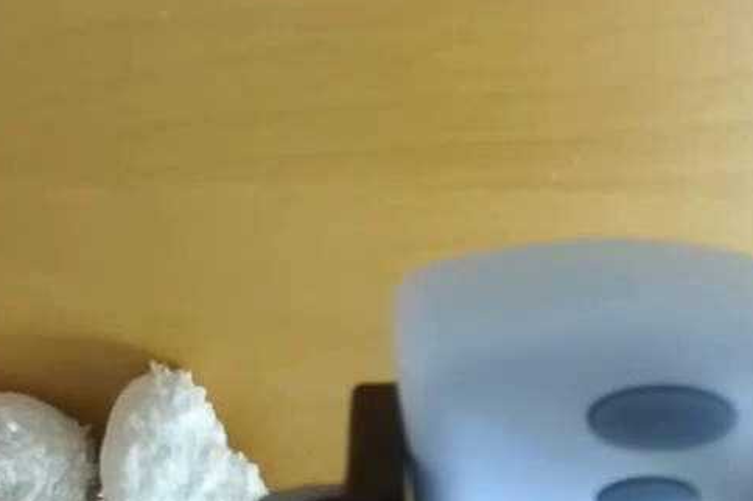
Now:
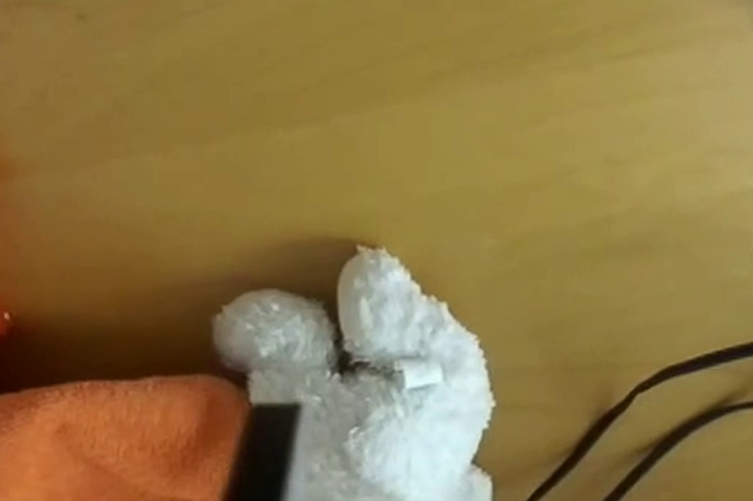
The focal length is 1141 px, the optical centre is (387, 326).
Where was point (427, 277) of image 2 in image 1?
[237, 424]
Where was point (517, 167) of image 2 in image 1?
[390, 303]
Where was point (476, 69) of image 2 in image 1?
[358, 160]
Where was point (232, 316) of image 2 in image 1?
out of view
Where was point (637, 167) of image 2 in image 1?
hidden
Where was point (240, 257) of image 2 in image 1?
out of view
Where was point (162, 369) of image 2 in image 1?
out of view
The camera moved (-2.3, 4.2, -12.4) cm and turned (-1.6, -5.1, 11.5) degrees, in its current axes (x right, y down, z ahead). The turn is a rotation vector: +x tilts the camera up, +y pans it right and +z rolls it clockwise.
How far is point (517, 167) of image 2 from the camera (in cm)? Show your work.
Same point in image 1: (390, 303)
Lens distortion: small
With the camera's turn undone = (390, 303) rotated by (1.6, 5.1, -11.5) degrees = (483, 261)
Disparity in y = 261 - 167 = 94 px
Pixels from centre = 261 - 326 = -65 px
Depth = (focal length × move down - pixels from centre × move ahead) / disparity = (1141 × 4.2 - (-65) × (-12.4)) / 94 = (4792.2 - 806) / 94 = 3986.2 / 94 = 42.4 cm
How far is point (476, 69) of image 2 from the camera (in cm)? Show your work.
Same point in image 1: (358, 160)
Lens distortion: small
With the camera's turn undone = (358, 160) rotated by (1.6, 5.1, -11.5) degrees = (423, 126)
Disparity in y = 126 - 69 = 57 px
Pixels from centre = 126 - 326 = -200 px
Depth = (focal length × move down - pixels from centre × move ahead) / disparity = (1141 × 4.2 - (-200) × (-12.4)) / 57 = (4792.2 - 2480) / 57 = 2312.2 / 57 = 40.6 cm
